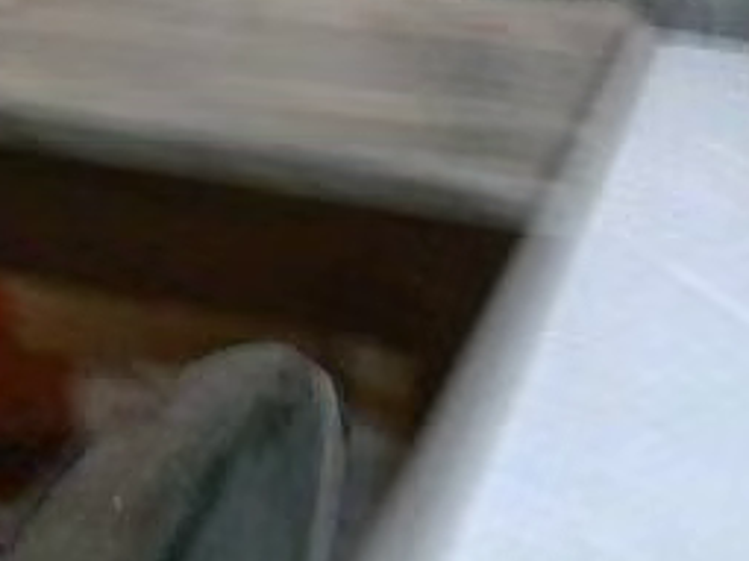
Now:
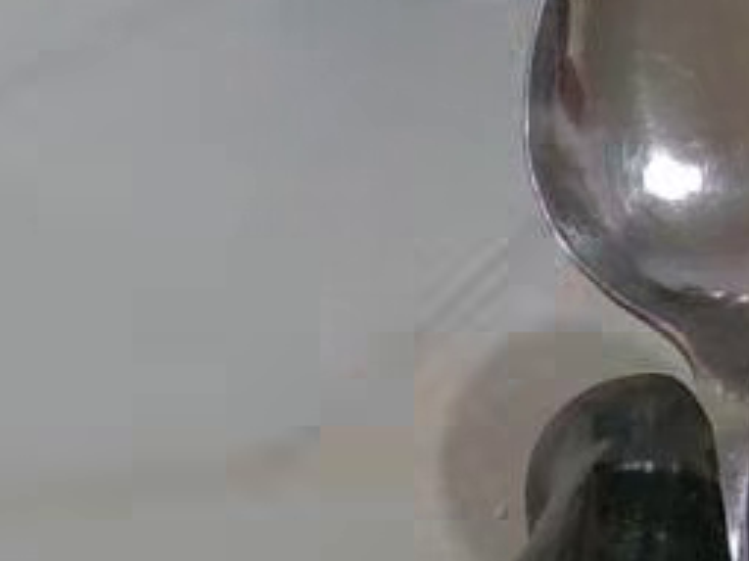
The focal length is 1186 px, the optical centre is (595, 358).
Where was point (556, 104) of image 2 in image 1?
out of view
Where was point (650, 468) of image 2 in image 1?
on the gripper
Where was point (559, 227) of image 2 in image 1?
out of view
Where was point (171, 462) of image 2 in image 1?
out of view
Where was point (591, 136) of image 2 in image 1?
out of view
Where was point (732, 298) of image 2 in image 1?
out of view
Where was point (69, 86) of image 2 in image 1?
out of view
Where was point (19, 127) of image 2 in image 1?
out of view
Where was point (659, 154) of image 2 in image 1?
out of view
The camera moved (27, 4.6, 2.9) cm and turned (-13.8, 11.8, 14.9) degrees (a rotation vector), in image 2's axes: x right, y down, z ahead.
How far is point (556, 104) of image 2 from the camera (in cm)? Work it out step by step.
Match in image 1: out of view, so can't triangulate
Estimated depth ≈ 12.3 cm
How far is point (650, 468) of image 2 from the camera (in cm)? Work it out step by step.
Match in image 1: it moves with the camera, so can't triangulate
Estimated depth ≈ 8.0 cm
